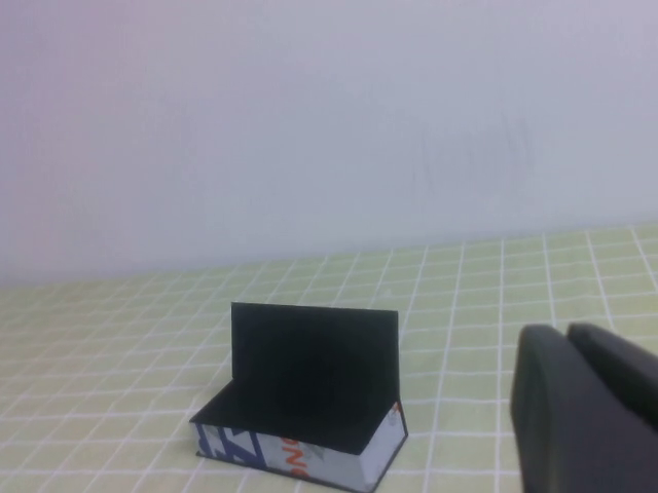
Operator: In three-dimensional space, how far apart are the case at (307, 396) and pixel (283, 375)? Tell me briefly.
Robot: Roughly 2.9 centimeters in a straight line.
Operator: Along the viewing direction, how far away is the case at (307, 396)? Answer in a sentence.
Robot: I'd estimate 50.4 centimeters.
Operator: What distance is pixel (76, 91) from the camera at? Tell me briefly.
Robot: About 88.7 centimeters from the camera.
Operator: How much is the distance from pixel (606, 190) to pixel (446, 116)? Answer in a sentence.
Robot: My estimate is 20.3 centimeters.
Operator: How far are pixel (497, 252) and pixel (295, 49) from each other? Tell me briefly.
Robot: Straight line: 34.8 centimeters.
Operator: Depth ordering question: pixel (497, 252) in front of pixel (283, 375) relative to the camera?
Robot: No
